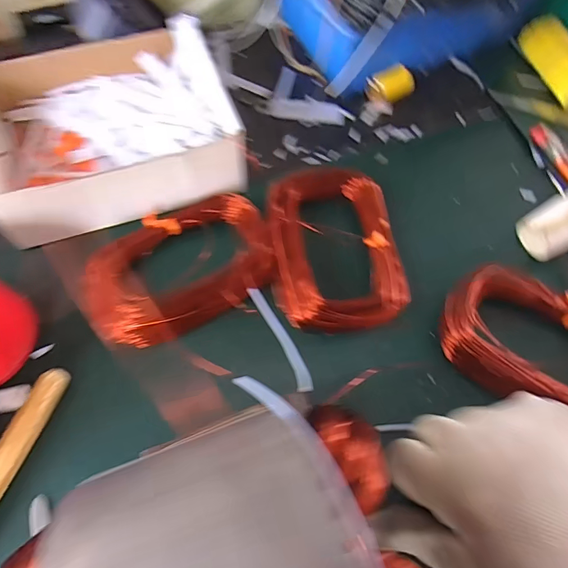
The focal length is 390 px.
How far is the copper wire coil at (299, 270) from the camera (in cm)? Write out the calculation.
Edge pixels: (338, 167), (338, 333)
Physical size ≈ 16.5 cm
Size in pixels = 333 - 167 = 166 px
Distance = focal length × physical size / size in pixels = 390 × 16.5 / 166 = 38.8 cm
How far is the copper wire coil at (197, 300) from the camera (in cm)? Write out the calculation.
Edge pixels: (89, 319), (266, 228)
Physical size ≈ 19.5 cm
Size in pixels = √((266 - 89)² + (319 - 228)²) = 199 px
Distance = focal length × physical size / size in pixels = 390 × 19.5 / 199 = 38.2 cm
